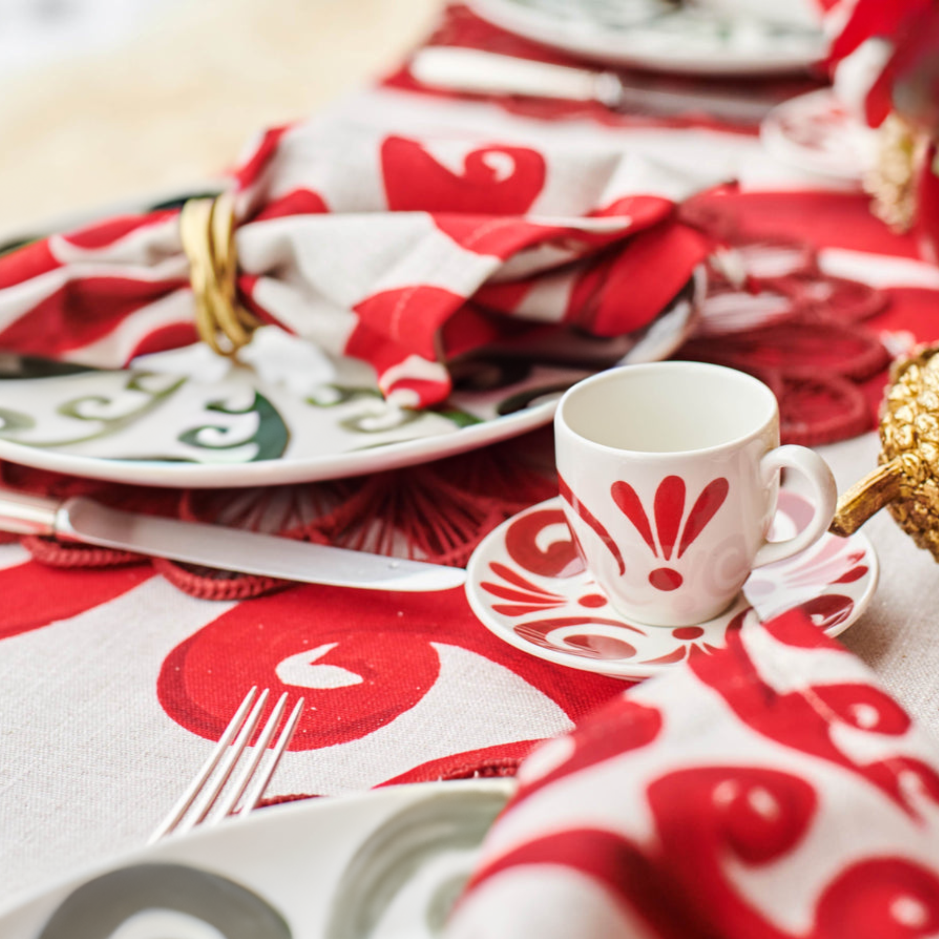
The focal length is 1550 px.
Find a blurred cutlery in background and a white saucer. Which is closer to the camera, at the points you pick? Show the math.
Blurred cutlery in background: at (569, 85), depth ≈ 80.4 cm
White saucer: at (612, 645), depth ≈ 41.1 cm
Comparison: 41.1 < 80.4
Closer: white saucer
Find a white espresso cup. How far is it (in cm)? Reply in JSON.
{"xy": [678, 485], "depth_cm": 39.6}
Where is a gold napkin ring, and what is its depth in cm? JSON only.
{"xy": [215, 273], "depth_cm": 52.6}
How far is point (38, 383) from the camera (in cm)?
52.3
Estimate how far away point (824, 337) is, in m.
0.555
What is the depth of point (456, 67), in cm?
82.7
